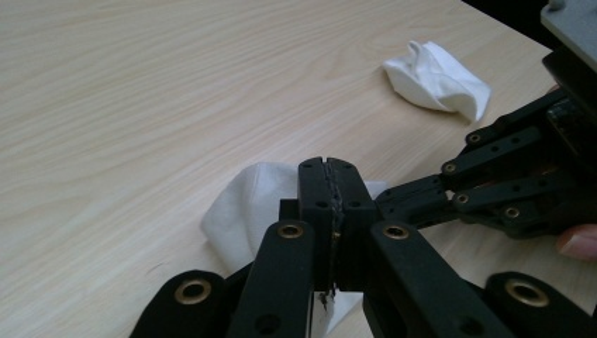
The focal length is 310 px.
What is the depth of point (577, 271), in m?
0.197
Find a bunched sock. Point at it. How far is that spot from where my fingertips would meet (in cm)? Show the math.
Where the fingertips would meet: at (324, 189), depth: about 11.4 cm
Bunched sock: at (435, 78), depth: about 26.4 cm
Ahead = object depth - fingertip depth = 26.4 - 11.4 = 15.0 cm
Right of the fingertips: about 10.9 cm
Down from the fingertips: about -8.7 cm
Distance = sqrt(ahead^2 + right^2 + down^2) = sqrt(15.0^2 + 10.9^2 + (-8.7)^2) = 20.5 cm
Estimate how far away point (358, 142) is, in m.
0.234
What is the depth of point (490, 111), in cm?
28.5
